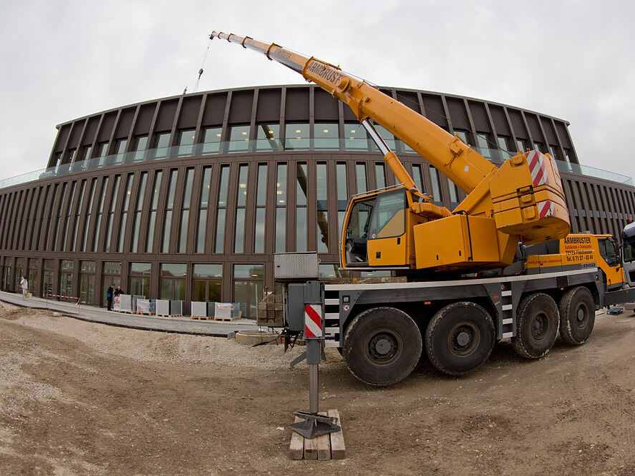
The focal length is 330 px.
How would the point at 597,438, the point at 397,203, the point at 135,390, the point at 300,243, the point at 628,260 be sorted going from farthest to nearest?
1. the point at 300,243
2. the point at 628,260
3. the point at 397,203
4. the point at 135,390
5. the point at 597,438

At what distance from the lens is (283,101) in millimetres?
21469

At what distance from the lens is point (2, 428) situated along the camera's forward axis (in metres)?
3.56

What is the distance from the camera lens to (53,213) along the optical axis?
989 inches

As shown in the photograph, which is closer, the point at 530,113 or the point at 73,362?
the point at 73,362

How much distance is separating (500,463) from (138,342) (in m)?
10.2

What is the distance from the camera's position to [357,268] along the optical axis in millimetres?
7730

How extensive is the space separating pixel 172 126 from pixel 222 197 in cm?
755

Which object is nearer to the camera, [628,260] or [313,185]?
[628,260]

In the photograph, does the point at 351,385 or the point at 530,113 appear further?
the point at 530,113

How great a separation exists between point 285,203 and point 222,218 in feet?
12.7

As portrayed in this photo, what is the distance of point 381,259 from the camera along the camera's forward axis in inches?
282

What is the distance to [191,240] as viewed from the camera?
19.5m

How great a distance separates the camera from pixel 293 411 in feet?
17.8

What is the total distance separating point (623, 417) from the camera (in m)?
4.10

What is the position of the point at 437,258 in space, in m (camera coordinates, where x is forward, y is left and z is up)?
(6.31, -2.30, -0.40)

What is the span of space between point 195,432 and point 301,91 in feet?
71.3

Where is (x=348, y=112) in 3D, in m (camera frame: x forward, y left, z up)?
(22.01, -2.05, 8.39)

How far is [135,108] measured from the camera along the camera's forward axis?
2486cm

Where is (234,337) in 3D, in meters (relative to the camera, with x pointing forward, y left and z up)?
(11.11, 2.79, -3.34)

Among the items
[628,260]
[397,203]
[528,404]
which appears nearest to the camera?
[528,404]

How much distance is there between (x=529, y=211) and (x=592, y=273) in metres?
4.94

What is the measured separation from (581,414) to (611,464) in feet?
4.09
